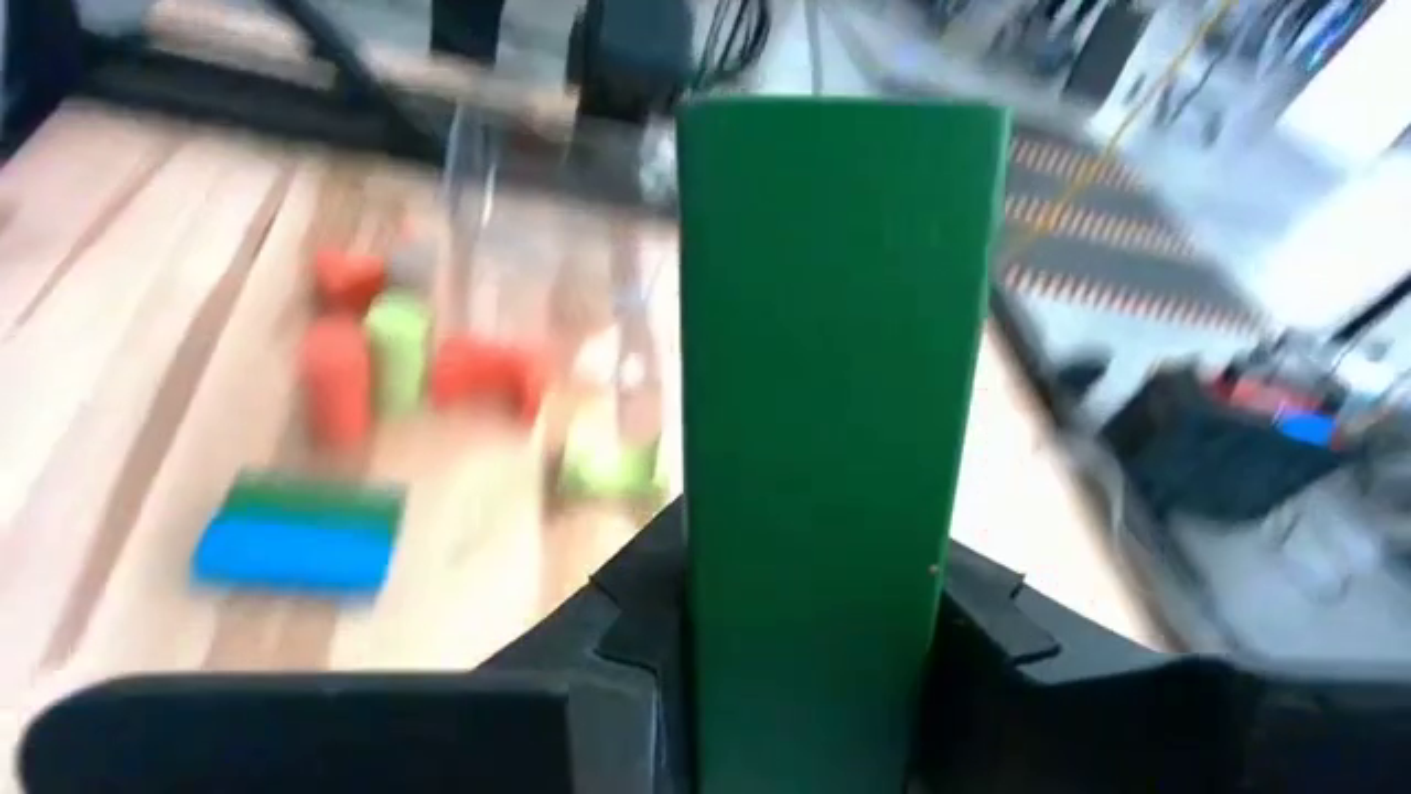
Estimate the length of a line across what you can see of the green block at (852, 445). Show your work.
True span ≈ 2.6 cm
Edges: (684, 445), (960, 445)
Span in the image = 960 - 684 = 276 px
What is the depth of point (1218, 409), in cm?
171.8
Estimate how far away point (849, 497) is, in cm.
6.8
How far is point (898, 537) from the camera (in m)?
0.070
